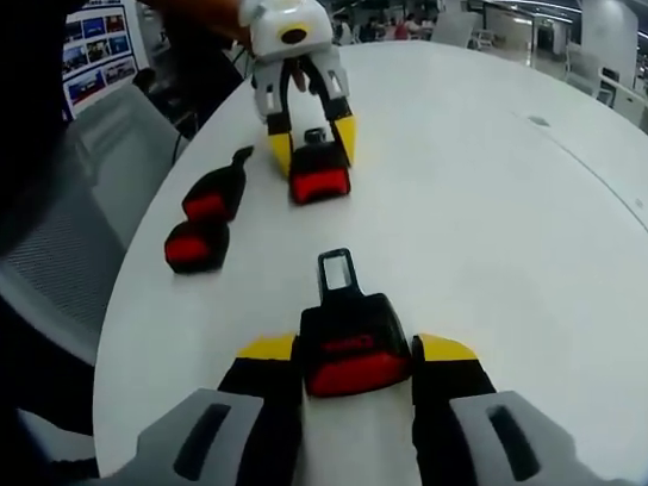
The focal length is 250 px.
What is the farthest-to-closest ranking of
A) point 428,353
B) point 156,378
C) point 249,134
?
point 249,134
point 156,378
point 428,353

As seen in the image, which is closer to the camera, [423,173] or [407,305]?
[407,305]

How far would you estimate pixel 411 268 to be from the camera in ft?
0.523

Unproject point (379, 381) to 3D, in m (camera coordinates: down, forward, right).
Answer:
(0.062, 0.099, 0.023)

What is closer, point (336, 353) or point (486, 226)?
point (336, 353)

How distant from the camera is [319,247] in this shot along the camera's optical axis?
0.189 m

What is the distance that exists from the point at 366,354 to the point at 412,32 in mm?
5746

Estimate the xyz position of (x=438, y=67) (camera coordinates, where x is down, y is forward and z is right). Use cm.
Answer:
(-52.4, 55.9, 33.2)

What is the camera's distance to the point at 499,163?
217mm

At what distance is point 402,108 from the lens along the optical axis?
35.6cm

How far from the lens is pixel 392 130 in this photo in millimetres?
305

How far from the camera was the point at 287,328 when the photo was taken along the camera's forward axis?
15.0cm

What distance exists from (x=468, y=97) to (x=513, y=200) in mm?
337

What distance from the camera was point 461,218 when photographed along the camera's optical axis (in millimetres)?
178

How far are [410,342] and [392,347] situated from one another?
3.1cm

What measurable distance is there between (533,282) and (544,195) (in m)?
0.113

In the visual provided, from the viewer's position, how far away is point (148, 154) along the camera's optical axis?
15.09 inches

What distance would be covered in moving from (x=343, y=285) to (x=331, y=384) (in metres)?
0.061

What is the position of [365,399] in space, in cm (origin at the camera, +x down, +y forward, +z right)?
(8.2, 11.1, 1.9)

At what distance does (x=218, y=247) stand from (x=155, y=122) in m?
0.397

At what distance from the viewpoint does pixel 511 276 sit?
13.4 cm

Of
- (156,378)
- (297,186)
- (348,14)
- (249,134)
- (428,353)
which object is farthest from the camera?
(348,14)
